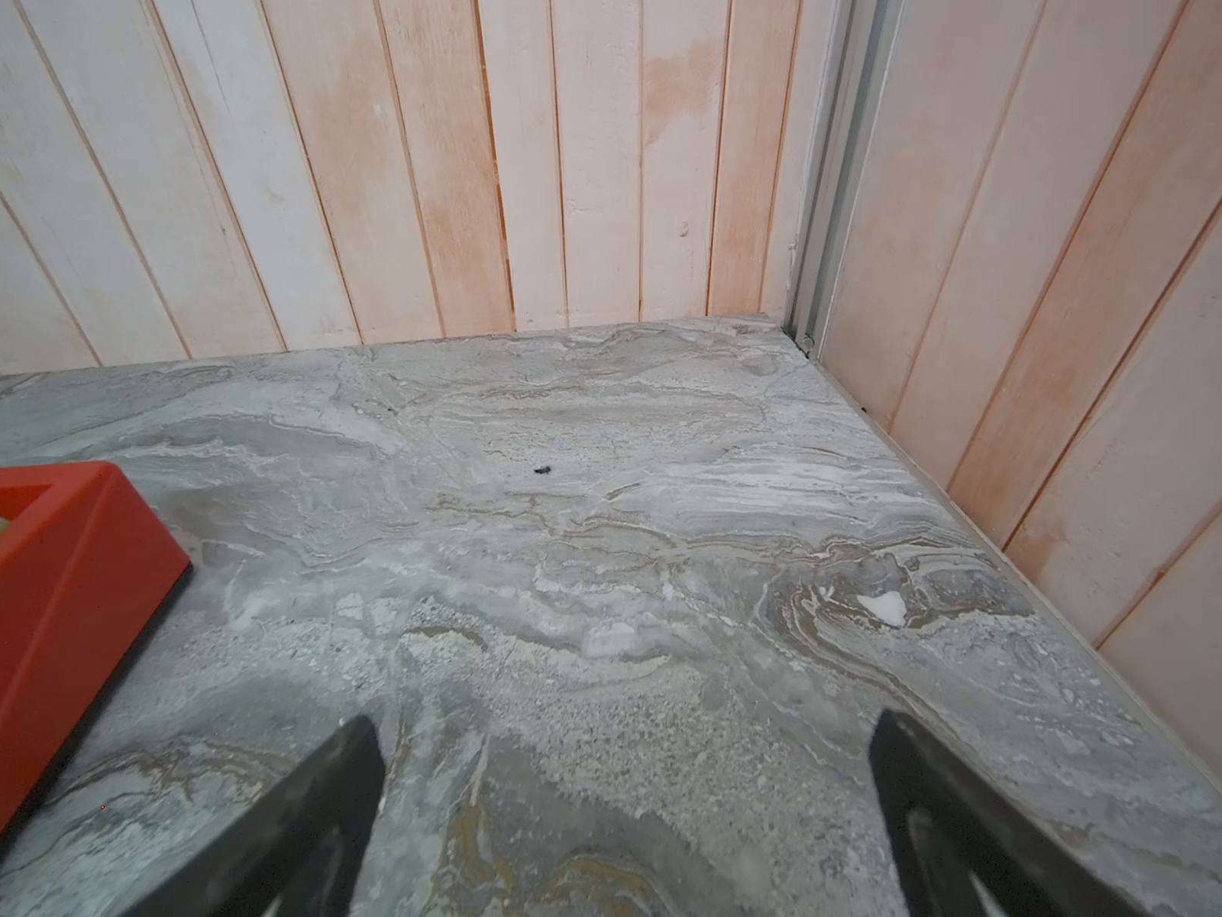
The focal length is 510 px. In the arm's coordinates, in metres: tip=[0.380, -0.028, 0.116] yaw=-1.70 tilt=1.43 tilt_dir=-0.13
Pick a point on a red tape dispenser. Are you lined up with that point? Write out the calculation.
Red tape dispenser: at (26, 602)
Spot straight below the gripper: below the picture
Offset right in the picture ≈ -0.219 m
Offset up in the picture ≈ 0.070 m
Picture right, in the arm's axes = (cos(yaw), sin(yaw)) = (cos(-1.70), sin(-1.70)) = (-0.129, -0.992)
Picture up, in the arm's axes = (-sin(yaw), cos(yaw)) = (0.992, -0.129)
Move = offset right * picture right + offset up * picture up = -0.219 * (-0.129, -0.992) + 0.070 * (0.992, -0.129) = (0.098, 0.208) m
Target = tip + move = (0.380, -0.028) + (0.098, 0.208) = (0.478, 0.180) m
Distance to move = sqrt(0.098^2 + 0.208^2) = 0.230 m
Lined up (within 0.02 m)? 0.230 >= 0.02, so no
